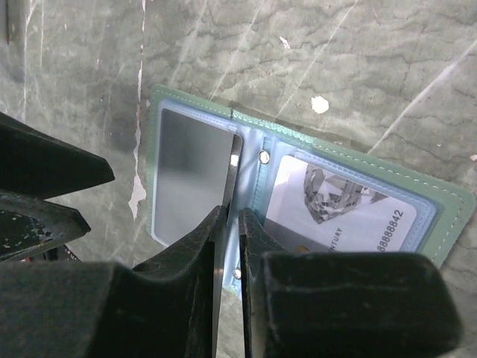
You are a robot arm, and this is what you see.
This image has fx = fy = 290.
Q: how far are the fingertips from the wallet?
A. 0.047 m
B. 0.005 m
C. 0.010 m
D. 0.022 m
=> A. 0.047 m
